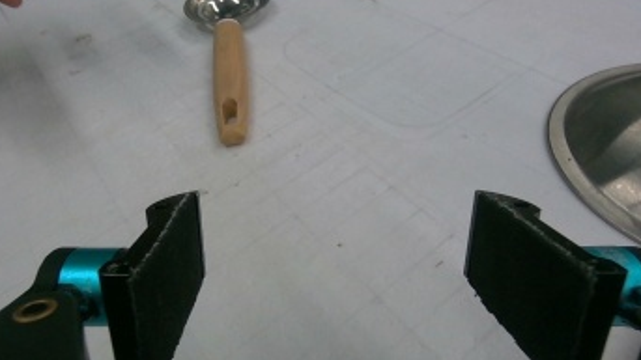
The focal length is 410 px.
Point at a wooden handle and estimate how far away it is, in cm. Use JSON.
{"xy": [230, 96], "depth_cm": 25.1}
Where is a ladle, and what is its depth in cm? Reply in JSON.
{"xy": [219, 6], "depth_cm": 34.3}
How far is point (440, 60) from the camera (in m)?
0.27
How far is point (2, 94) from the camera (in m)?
0.32
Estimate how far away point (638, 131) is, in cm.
20.3
